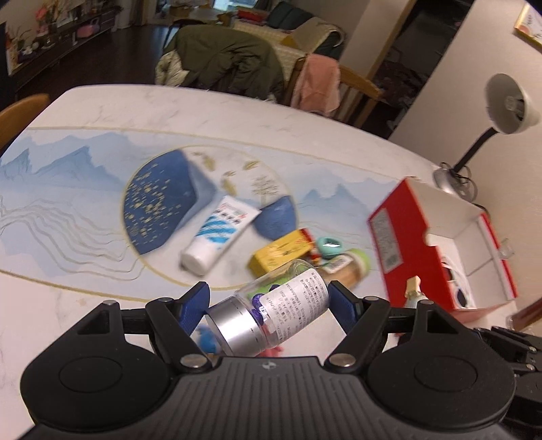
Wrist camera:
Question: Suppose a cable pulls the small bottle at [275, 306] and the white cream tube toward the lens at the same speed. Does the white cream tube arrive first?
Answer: No.

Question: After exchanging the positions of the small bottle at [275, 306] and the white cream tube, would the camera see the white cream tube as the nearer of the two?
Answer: Yes.

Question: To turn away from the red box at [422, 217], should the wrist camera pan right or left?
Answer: Left.

